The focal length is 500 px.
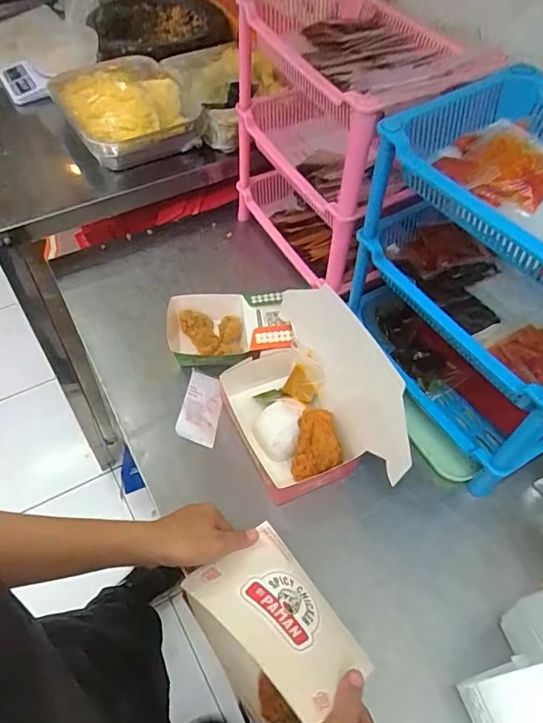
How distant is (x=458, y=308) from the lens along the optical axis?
60.0 cm

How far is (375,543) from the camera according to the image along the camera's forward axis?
0.601 meters

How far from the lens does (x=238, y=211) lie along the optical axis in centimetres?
94.3

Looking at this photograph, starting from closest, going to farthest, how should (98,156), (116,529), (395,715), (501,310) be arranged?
1. (116,529)
2. (395,715)
3. (501,310)
4. (98,156)

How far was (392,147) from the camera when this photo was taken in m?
0.516

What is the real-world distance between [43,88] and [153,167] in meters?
0.314

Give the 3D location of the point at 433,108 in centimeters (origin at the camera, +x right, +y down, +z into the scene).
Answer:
(16.2, -25.5, 53.3)

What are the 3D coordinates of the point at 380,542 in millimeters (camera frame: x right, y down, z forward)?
(129, 217, 602)

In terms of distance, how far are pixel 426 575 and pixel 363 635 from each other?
0.327 ft

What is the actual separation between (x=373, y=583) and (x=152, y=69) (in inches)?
38.60

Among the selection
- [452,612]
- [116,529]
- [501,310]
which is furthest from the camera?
[501,310]

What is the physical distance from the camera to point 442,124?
21.59 inches

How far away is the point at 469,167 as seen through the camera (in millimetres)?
528

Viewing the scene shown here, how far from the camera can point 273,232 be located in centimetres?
86.2

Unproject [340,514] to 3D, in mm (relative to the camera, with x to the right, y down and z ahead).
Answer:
(83, 190, 616)

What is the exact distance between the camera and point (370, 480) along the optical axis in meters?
0.630

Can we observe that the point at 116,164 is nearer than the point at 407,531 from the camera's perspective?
No

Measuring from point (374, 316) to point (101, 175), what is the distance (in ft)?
1.723

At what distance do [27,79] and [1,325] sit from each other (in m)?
0.898

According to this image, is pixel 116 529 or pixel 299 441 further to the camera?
pixel 299 441

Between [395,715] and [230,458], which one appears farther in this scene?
[230,458]

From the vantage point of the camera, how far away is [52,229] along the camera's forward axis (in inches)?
32.52

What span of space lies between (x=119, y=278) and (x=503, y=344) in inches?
23.24
